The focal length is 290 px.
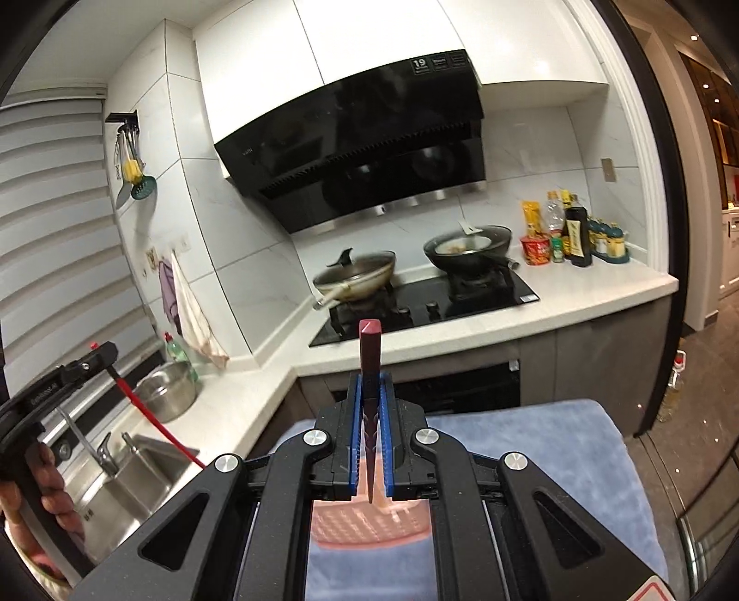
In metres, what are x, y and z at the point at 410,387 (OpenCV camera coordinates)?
(0.118, 0.232, 0.839)

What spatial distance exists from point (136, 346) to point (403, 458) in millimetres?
1239

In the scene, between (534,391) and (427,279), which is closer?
(534,391)

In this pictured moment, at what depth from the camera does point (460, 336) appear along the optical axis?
0.733 metres

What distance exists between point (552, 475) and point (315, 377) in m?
0.726

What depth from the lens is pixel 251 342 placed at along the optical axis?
3.008 ft

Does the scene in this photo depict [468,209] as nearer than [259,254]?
No

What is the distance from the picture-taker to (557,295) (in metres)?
0.744

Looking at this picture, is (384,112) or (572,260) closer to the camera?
(384,112)

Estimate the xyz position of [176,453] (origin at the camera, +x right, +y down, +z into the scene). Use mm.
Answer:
(-523, 383, 567)

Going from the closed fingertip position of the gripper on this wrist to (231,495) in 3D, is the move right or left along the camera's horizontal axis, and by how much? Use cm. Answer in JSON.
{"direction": "left", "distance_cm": 3.3}

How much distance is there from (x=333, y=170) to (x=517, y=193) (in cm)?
79.3

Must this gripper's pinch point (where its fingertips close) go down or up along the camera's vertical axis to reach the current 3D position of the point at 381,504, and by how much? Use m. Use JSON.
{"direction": "down", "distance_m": 0.194}

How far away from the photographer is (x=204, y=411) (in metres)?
0.738

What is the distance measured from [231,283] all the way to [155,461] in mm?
654

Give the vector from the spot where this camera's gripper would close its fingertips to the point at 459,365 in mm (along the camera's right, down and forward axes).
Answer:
(250, 119, 649)

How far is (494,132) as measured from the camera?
98.1 centimetres

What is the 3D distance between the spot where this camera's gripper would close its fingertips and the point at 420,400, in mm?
780

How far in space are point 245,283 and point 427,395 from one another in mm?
718

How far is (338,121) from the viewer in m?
0.762

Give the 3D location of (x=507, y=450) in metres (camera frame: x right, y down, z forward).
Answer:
(0.233, 0.238, 0.408)

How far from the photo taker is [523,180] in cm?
103.7

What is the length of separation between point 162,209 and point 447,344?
3.352 feet

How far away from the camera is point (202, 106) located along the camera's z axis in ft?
2.465

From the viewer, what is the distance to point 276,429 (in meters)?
0.718
